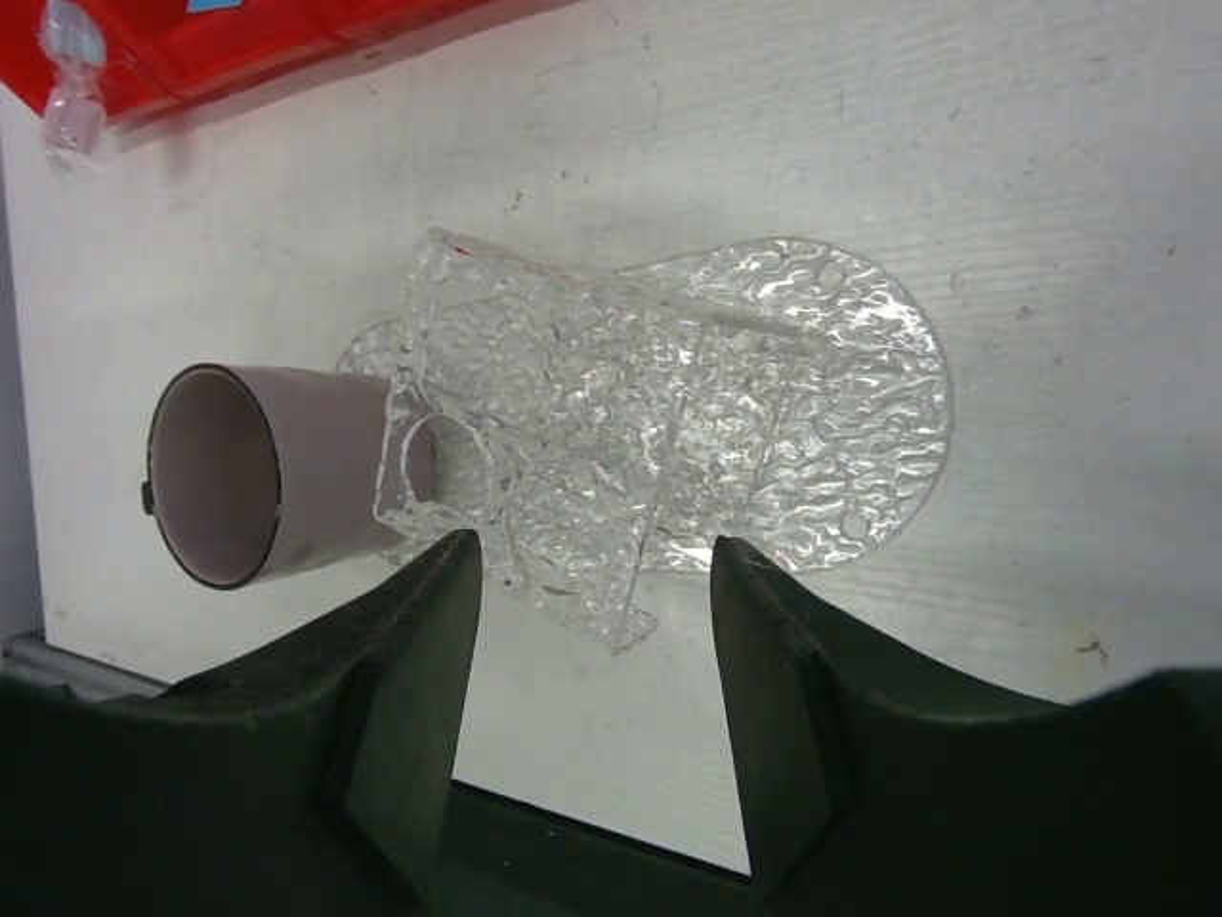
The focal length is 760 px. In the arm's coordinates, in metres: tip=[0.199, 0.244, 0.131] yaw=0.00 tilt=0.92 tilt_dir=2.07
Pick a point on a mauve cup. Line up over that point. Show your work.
Mauve cup: pixel (239, 488)
Spot straight below the gripper: (797, 483)
Gap right in the image: about -0.237 m
Gap up in the image: about -0.013 m
Image right, in the arm's axes = (cos(yaw), sin(yaw)) = (cos(0.00), sin(0.00)) = (1.000, 0.000)
Image up, in the arm's axes = (-sin(yaw), cos(yaw)) = (0.000, 1.000)
Move = gap right * image right + gap up * image up = -0.237 * (1.000, 0.000) + (-0.013) * (0.000, 1.000) = (-0.237, -0.013) m
New position = tip + move = (0.199, 0.244) + (-0.237, -0.013) = (-0.038, 0.231) m
Length of the move = sqrt((-0.237)^2 + (-0.013)^2) = 0.237 m
Already lined up (within 0.02 m)? 0.237 >= 0.02, so no
